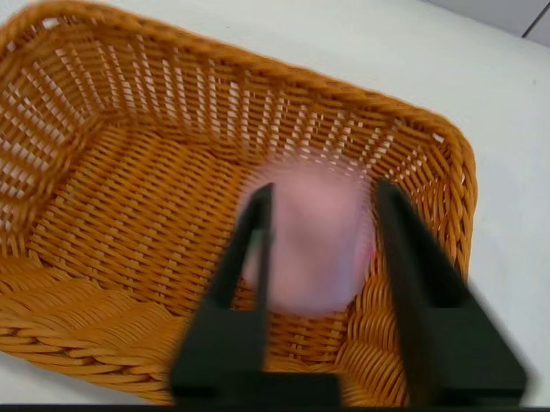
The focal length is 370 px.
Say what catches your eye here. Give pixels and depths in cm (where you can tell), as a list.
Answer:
- basket (93, 189): 26.3 cm
- peach (317, 246)

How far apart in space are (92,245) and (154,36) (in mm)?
137

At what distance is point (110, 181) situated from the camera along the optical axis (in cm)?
26.7

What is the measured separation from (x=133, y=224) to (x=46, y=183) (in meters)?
0.065

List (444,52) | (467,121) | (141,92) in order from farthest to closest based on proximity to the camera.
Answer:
(444,52) > (467,121) > (141,92)

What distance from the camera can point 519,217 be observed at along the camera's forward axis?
0.284 meters

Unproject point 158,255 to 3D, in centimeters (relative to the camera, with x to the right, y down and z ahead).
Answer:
(-7.6, 3.2, 24.3)

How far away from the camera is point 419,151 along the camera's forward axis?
0.224 m

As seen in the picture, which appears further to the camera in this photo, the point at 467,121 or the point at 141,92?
the point at 467,121

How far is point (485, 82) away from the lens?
1.162 feet

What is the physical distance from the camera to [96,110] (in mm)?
280

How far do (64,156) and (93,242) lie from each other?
0.225 feet

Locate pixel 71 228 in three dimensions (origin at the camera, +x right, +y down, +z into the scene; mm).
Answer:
(-133, 15, 247)

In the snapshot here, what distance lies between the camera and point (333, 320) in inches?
9.12

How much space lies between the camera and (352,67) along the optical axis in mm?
347

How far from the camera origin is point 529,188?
29.8 centimetres

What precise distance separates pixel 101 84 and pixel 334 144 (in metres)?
0.171

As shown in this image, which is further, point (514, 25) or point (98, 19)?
point (514, 25)
